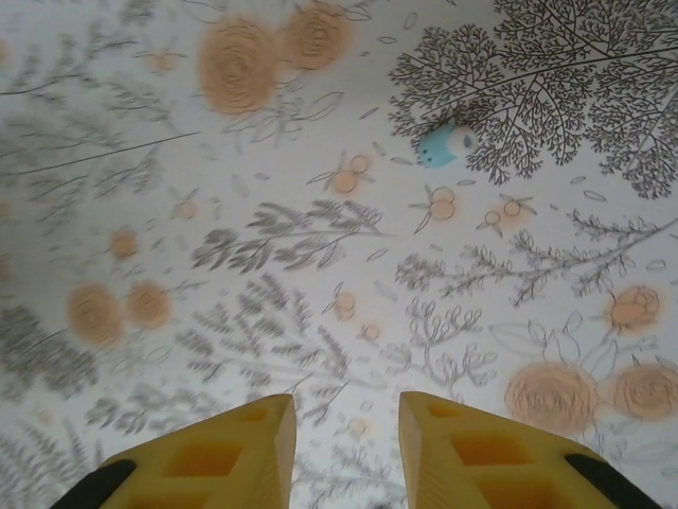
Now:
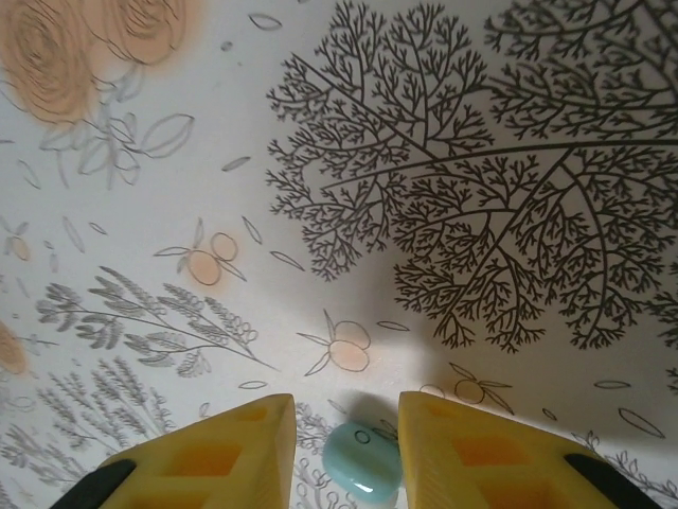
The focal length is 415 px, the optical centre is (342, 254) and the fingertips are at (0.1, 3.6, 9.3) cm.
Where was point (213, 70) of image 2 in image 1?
[356, 66]
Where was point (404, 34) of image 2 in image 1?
[458, 37]
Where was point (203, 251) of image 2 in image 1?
[345, 170]
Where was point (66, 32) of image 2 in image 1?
[258, 59]
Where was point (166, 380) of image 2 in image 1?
[308, 276]
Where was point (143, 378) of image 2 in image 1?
[287, 282]
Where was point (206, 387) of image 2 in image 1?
[341, 270]
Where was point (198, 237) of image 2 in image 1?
[341, 162]
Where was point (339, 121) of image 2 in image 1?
[429, 80]
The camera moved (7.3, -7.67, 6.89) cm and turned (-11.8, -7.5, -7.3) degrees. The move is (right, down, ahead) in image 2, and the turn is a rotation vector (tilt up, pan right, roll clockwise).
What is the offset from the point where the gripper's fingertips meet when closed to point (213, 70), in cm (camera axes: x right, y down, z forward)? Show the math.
Same point in image 1: (356, 66)
Lens distortion: small
With the camera's turn undone = (356, 66) rotated by (11.8, 7.5, 7.3) degrees = (450, -46)
Parallax in x = 450 - 213 = 237 px
Pixels from centre = 450 - 342 = 108 px
Depth = (focal length * move right - pixels from centre * move ahead) / parallax = (415 * 7.3 - 108 * 6.89) / 237 = (3029.5 - 744.12) / 237 = 2285.38 / 237 = 9.6 cm
Right of the camera = (x - centre x) * depth / focal length = (213 - 342) * 9.6 / 415 = -3.0 cm
Down from the camera = (y - centre y) * depth / focal length = (70 - 254) * 9.6 / 415 = -4.3 cm
Offset = (right, down, depth) - fingertips = (-3.0, -4.3, 9.6) - (0.1, 3.6, 9.3) = (-3.1, -7.9, 0.3) cm
Would closing now pinch that exact spot? no
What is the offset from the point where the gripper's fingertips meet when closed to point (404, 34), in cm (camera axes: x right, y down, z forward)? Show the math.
Same point in image 1: (458, 37)
Lens distortion: small
With the camera's turn undone = (458, 37) rotated by (11.8, 7.5, 7.3) degrees = (581, -79)
Parallax in x = 581 - 404 = 177 px
Pixels from centre = 581 - 342 = 239 px
Depth = (focal length * move right - pixels from centre * move ahead) / parallax = (415 * 7.3 - 239 * 6.89) / 177 = (3029.5 - 1646.71) / 177 = 1382.79 / 177 = 7.8 cm
Right of the camera = (x - centre x) * depth / focal length = (404 - 342) * 7.8 / 415 = 1.2 cm
Down from the camera = (y - centre y) * depth / focal length = (34 - 254) * 7.8 / 415 = -4.1 cm
Offset = (right, down, depth) - fingertips = (1.2, -4.1, 7.8) - (0.1, 3.6, 9.3) = (1.1, -7.7, -1.5) cm
Would closing now pinch that exact spot? no
